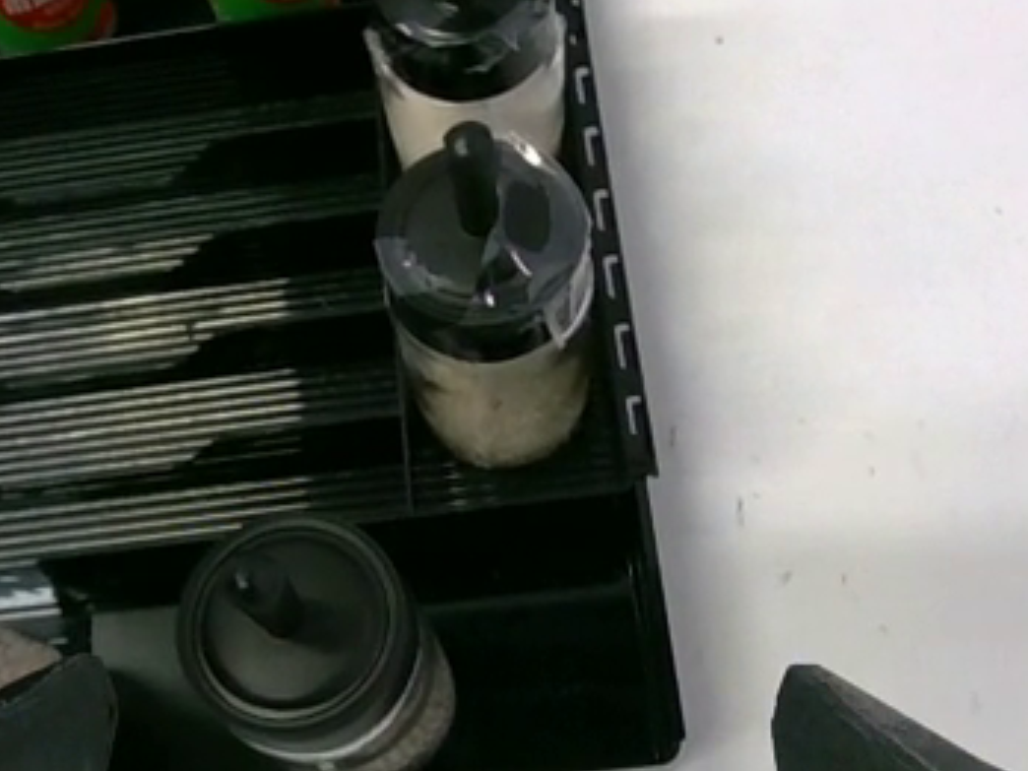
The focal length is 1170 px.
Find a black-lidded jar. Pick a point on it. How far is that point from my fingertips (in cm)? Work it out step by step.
Where the fingertips would meet: at (437, 691), depth ≈ 14.9 cm
Black-lidded jar: at (308, 642), depth ≈ 29.6 cm
Forward = object depth - fingertip depth = 29.6 - 14.9 = 14.7 cm
Right of the fingertips ≈ -3.8 cm
Down from the fingertips ≈ 0.6 cm
Distance = √(forward² + right² + down²) = √(14.7² + (-3.8)² + 0.6²) = 15.2 cm
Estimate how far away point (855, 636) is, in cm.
40.0
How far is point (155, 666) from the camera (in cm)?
41.3
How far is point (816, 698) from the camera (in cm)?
13.2
